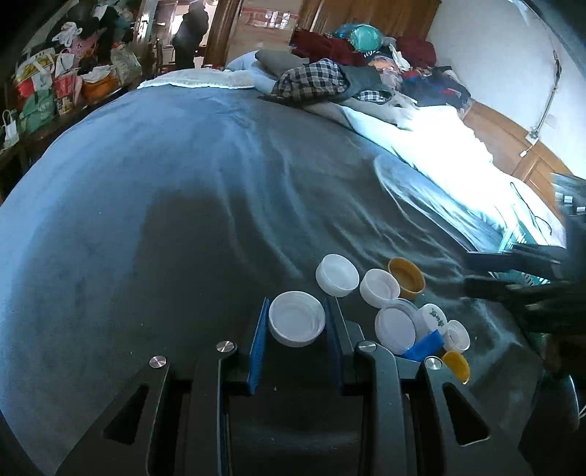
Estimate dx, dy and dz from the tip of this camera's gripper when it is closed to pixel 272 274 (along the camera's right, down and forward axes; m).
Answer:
(-0.013, -0.018, 0.014)

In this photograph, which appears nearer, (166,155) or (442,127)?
(166,155)

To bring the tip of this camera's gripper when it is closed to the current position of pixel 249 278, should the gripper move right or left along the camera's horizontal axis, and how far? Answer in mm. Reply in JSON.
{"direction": "left", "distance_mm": 27}

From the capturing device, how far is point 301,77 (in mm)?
536

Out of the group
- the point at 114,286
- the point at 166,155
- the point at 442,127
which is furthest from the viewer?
the point at 442,127

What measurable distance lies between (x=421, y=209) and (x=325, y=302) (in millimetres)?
297

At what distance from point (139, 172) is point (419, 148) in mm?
655

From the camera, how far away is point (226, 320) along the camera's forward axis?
4.45 inches

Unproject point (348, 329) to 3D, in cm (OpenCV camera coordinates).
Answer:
(2.3, 3.5, 8.9)

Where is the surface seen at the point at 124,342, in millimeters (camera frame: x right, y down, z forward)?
(-87, 49, 83)

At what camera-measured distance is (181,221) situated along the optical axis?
0.500ft

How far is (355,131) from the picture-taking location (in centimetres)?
54.7

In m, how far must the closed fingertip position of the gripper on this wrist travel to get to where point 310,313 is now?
0.020

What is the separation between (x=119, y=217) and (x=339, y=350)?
175mm

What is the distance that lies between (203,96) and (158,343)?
56.4 cm

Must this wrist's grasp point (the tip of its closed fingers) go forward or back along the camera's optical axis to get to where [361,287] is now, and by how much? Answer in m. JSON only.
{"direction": "forward", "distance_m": 0.023}

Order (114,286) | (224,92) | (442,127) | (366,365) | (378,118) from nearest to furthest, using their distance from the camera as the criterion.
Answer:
(366,365)
(114,286)
(224,92)
(378,118)
(442,127)

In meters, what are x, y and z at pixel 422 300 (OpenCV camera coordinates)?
(0.113, 0.046, 0.169)

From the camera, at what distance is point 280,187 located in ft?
0.740

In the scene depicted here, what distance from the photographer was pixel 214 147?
24.9cm

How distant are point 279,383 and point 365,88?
970 millimetres

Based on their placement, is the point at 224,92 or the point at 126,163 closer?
the point at 126,163

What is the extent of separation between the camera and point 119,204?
0.144 m

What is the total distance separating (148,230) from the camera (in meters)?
0.137

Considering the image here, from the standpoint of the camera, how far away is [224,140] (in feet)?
0.890

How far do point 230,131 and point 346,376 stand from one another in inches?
13.55
